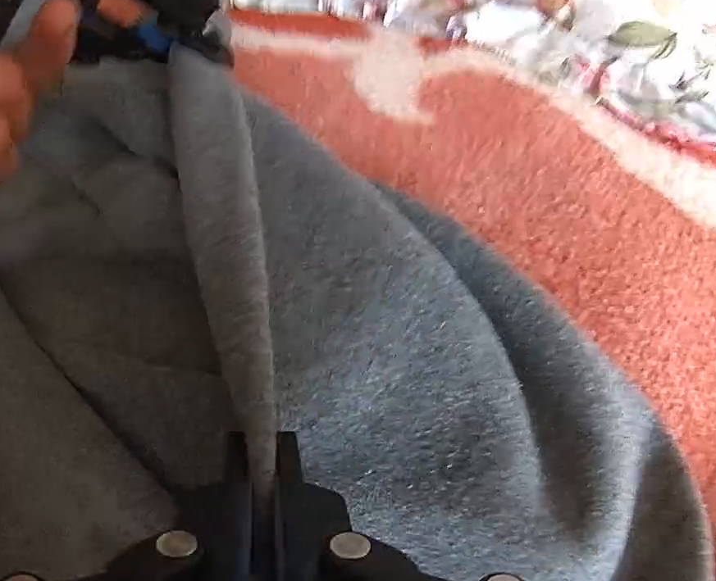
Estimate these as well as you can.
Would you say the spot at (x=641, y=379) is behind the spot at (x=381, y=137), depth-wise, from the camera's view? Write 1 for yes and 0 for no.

0

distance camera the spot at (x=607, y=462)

126mm

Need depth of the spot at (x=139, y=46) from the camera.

206mm

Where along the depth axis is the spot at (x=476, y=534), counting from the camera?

118mm

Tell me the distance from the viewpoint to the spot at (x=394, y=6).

286mm

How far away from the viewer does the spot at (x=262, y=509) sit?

96mm

